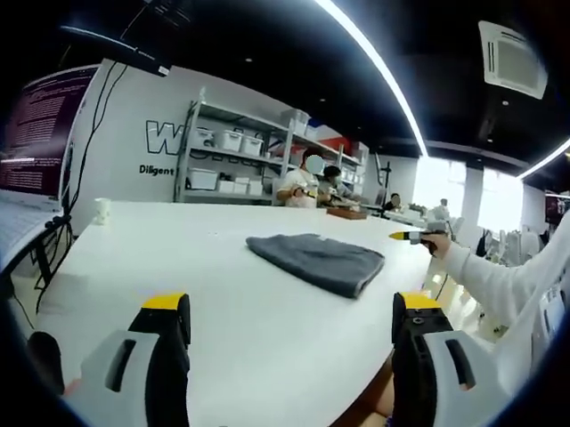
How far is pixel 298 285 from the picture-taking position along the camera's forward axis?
1.235ft

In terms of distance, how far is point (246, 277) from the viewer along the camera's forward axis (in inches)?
14.73

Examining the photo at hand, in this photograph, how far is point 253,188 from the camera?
114.73 inches

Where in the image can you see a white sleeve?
(508,285)

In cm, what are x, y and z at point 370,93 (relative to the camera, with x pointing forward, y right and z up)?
(268.1, 148.1, 216.4)

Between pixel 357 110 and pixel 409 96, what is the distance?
1235 mm

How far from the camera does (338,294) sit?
0.352 m

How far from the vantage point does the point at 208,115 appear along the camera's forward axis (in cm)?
228.4

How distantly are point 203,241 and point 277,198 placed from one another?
1.509 metres

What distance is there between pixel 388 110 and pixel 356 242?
3.713 meters

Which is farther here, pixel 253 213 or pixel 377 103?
pixel 377 103

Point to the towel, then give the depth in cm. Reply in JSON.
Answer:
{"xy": [316, 260], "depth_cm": 45.3}

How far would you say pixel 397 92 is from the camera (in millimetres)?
2064

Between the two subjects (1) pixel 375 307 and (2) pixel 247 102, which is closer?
(1) pixel 375 307

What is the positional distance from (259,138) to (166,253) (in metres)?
3.145

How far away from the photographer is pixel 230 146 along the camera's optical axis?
218.7 centimetres

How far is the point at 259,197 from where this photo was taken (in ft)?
9.070

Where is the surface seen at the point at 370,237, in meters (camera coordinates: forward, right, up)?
(0.949, 0.448, -0.129)

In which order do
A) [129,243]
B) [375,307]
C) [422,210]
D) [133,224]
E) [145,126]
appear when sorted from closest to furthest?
1. [375,307]
2. [129,243]
3. [133,224]
4. [145,126]
5. [422,210]
